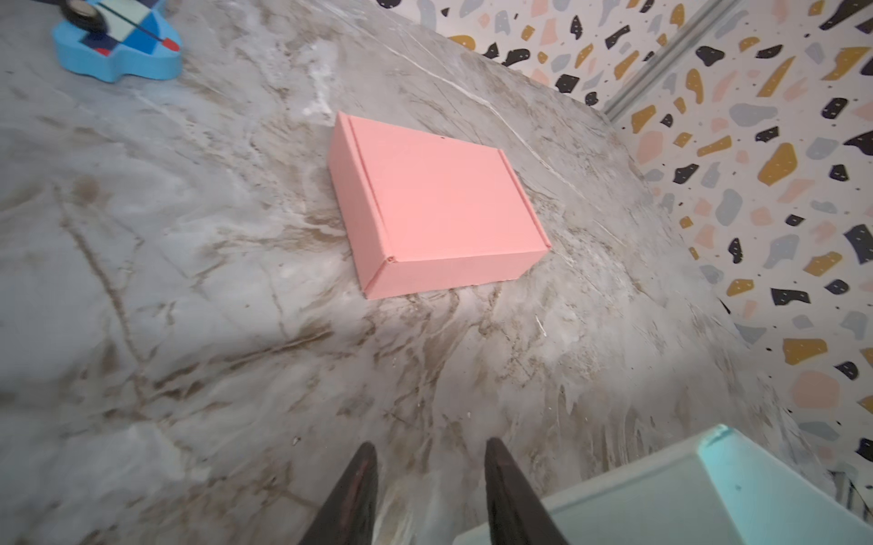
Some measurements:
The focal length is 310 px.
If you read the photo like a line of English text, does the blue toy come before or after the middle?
before
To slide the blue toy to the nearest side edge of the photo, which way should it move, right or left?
left
